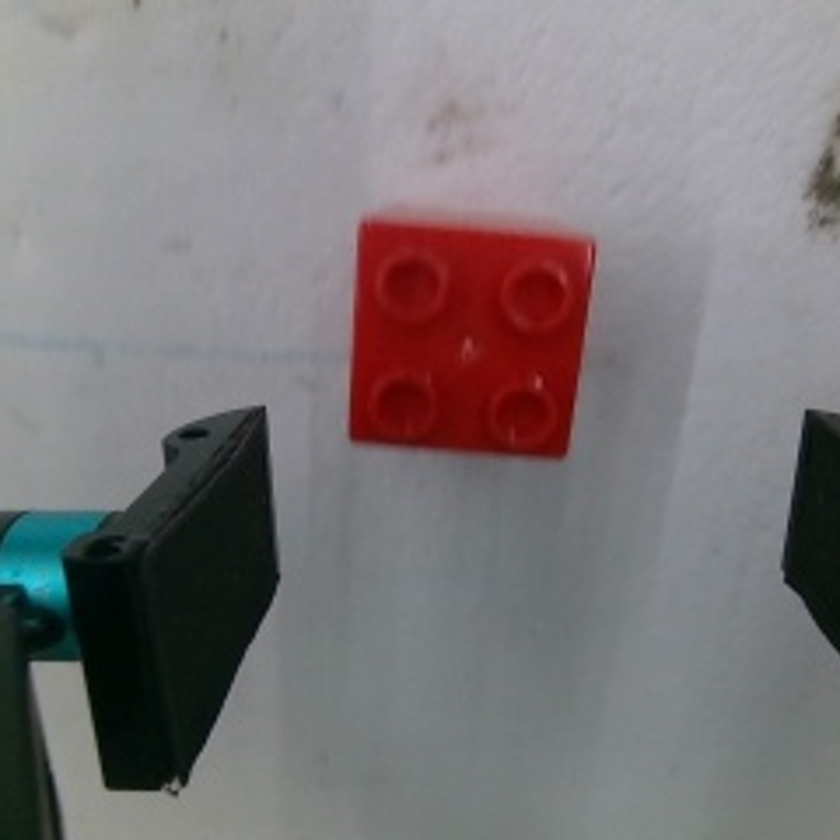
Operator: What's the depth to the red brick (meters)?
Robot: 0.11 metres.
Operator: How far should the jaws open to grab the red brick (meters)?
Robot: 0.03 metres.
